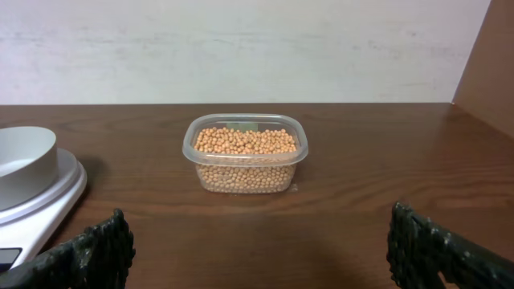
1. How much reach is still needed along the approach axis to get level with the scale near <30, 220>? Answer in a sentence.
In the pointing direction, the distance still to close between the jaws and the scale near <30, 220> is 14 cm.
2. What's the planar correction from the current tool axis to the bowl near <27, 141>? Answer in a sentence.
The alignment correction needed for the bowl near <27, 141> in the end effector's frame is 29 cm to the left and 6 cm down.
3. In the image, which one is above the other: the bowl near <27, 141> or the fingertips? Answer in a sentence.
In the image, the bowl near <27, 141> is above the fingertips.
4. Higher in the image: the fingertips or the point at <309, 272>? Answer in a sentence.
In the image, the fingertips appear higher than the point at <309, 272>.
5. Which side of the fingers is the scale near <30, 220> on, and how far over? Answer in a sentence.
The lateral offset of the scale near <30, 220> from the gripper fingertips is 24 cm to the left.
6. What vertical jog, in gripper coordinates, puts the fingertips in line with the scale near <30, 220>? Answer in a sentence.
The TCP, moving up or down in gripper coordinates to center on the scale near <30, 220>, needs to go 12 cm down.
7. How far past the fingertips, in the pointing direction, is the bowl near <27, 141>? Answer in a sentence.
Along the gripper's pointing direction, the bowl near <27, 141> lies ahead of the fingertips by 22 cm.
